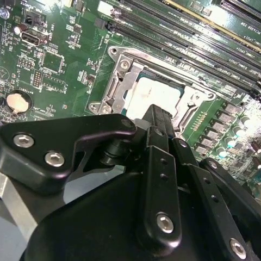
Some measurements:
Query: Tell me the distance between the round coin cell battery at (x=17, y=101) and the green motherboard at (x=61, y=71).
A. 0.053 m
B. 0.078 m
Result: A. 0.053 m
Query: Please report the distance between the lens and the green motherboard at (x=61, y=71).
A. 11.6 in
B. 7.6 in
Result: B. 7.6 in
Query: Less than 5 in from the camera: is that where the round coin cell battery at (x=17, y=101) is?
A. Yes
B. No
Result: B. No
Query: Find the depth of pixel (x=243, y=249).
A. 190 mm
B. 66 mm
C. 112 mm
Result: B. 66 mm
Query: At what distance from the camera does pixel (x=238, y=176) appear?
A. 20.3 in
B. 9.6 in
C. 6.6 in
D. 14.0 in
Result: B. 9.6 in
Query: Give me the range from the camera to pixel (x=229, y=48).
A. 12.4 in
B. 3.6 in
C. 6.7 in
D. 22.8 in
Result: C. 6.7 in
